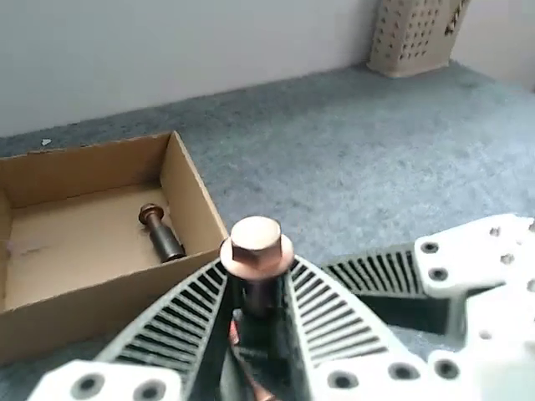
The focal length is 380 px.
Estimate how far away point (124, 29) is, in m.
0.410
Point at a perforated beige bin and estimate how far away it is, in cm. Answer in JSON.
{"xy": [414, 34], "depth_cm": 55.3}
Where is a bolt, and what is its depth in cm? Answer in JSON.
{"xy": [255, 244], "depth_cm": 10.1}
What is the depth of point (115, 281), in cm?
21.7
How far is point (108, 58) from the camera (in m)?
0.419
